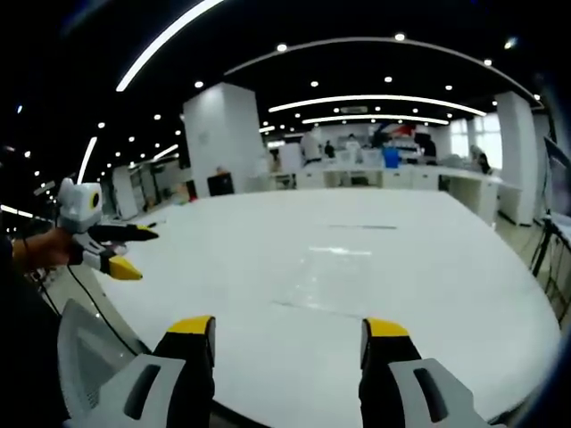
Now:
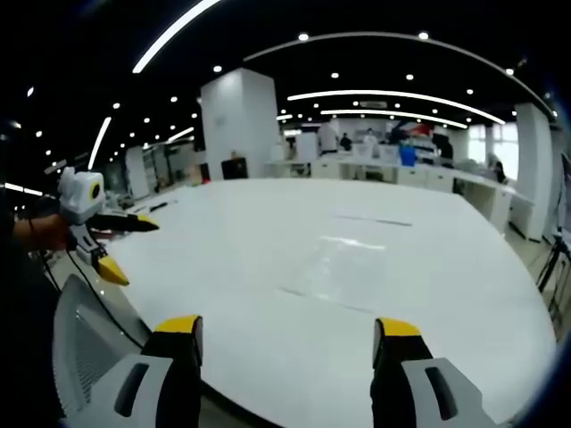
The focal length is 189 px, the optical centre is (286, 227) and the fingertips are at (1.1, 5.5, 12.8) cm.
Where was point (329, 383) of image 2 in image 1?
[322, 388]
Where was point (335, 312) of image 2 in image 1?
[325, 320]
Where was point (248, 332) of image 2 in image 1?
[243, 345]
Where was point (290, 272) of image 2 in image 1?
[280, 285]
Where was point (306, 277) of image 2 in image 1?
[296, 288]
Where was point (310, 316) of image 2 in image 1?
[301, 326]
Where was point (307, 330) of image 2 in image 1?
[299, 339]
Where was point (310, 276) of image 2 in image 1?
[300, 287]
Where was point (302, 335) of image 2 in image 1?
[294, 344]
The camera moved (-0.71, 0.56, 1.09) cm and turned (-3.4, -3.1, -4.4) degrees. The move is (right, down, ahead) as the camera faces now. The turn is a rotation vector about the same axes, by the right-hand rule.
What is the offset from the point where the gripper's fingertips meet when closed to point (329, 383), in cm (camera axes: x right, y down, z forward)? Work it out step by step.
Match in image 1: (322, 388)
Lens distortion: large, but it has little effect on this depth
Corrected for the turn = (322, 388) rotated by (3.4, 3.1, 4.4) degrees = (319, 374)
Disparity in x = 319 - 329 = -10 px
Pixels from centre = 319 - 286 = 33 px
Depth = (focal length × move right - pixels from centre × move ahead) / disparity = (189 × (-0.71) - 33 × 1.09) / (-10) = (-134.19 - 35.97) / (-10) = -170.16 / (-10) = 17.0 cm
Right of the camera ≈ 5.3 cm
Down from the camera ≈ 19.4 cm
From the fingertips = (right, down, depth) - fingertips = (5.3, 19.4, 17.0) - (1.1, 5.5, 12.8) = (4.2, 13.9, 4.2) cm
Is that point where the fingertips would close? no
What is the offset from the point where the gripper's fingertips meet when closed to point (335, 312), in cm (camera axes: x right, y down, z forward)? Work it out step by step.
Match in image 1: (325, 320)
Lens distortion: small
Corrected for the turn = (325, 320) rotated by (3.4, 3.1, 4.4) degrees = (328, 310)
Disparity in x = 328 - 335 = -7 px, too small to triangulate
Depth ≈ 26.6 cm
Right of the camera ≈ 7.5 cm
Down from the camera ≈ 13.2 cm
From the fingertips = (right, down, depth) - fingertips = (7.5, 13.2, 26.6) - (1.1, 5.5, 12.8) = (6.4, 7.7, 13.8) cm
Is that point where the fingertips would close? no
